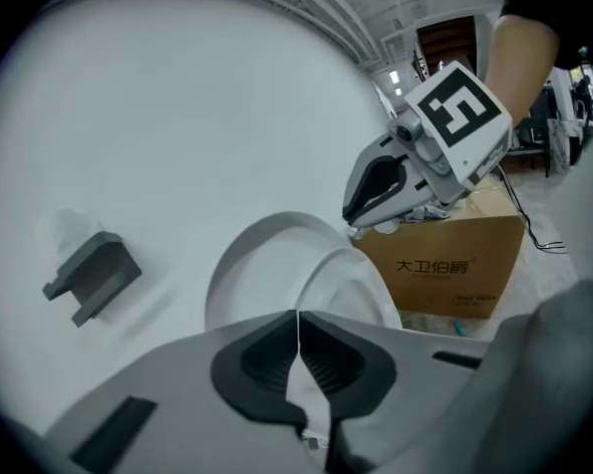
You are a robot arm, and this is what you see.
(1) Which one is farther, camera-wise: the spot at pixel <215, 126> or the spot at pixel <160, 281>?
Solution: the spot at pixel <215, 126>
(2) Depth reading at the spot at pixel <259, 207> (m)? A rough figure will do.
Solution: 0.45 metres
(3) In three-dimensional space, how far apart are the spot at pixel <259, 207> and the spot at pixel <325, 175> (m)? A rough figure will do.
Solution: 0.39 metres
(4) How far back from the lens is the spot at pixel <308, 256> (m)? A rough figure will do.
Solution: 0.30 metres
